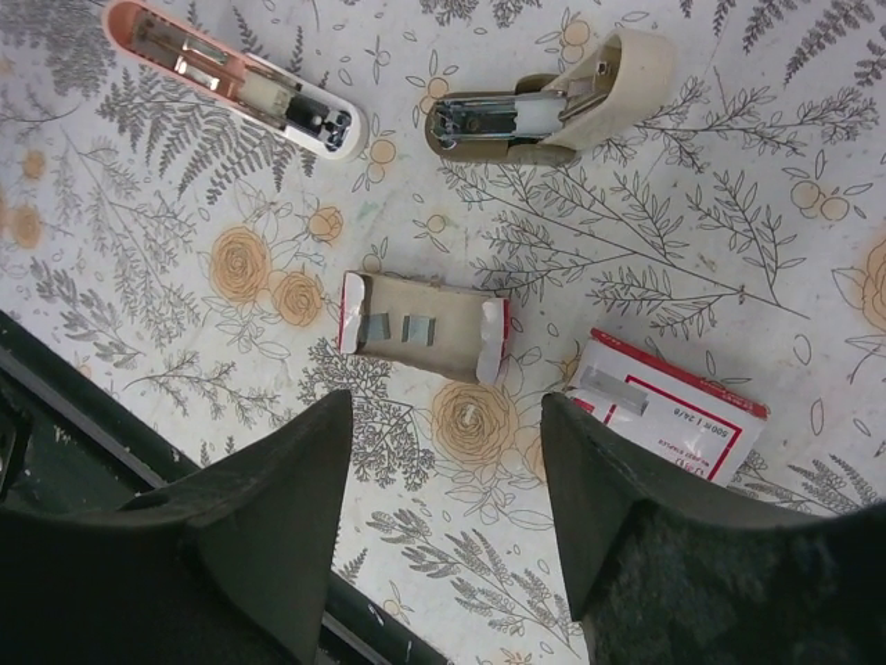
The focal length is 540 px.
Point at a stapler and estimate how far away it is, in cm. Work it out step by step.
Position in the image: (555, 117)
Endpoints: (543, 75), (574, 155)
Size in the image = sqrt((574 - 543)**2 + (155 - 75)**2) = 86 px
Real size ~ 3.1 cm
Distance = focal length * real size / size in the image = 540 * 3.1 / 86 = 19.5 cm
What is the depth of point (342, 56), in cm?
25.1
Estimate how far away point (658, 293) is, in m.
0.21
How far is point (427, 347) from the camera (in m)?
0.24
